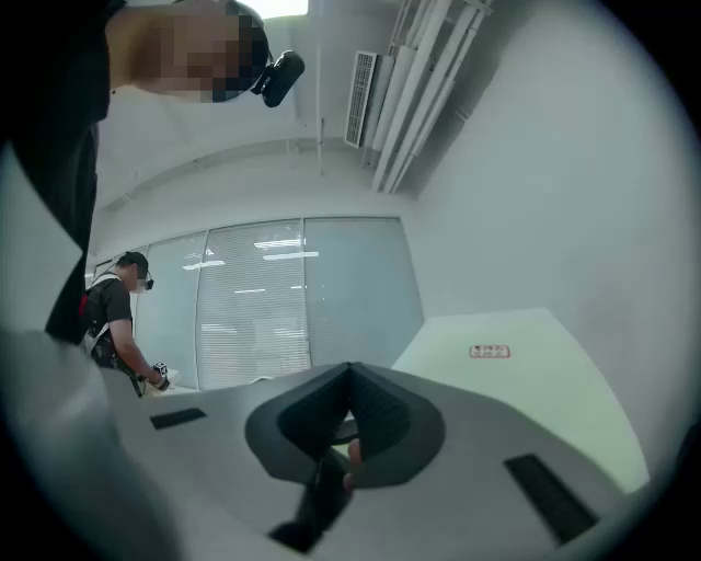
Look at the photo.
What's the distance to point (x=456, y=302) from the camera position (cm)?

approx. 138.6 cm

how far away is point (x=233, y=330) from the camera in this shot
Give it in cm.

approx. 119.7 cm

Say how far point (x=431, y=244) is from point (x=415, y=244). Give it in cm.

approx. 19.0 cm

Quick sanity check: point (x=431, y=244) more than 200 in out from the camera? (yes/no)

no

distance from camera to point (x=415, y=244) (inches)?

approx. 66.7 in

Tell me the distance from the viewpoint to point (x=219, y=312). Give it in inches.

approx. 47.7 in

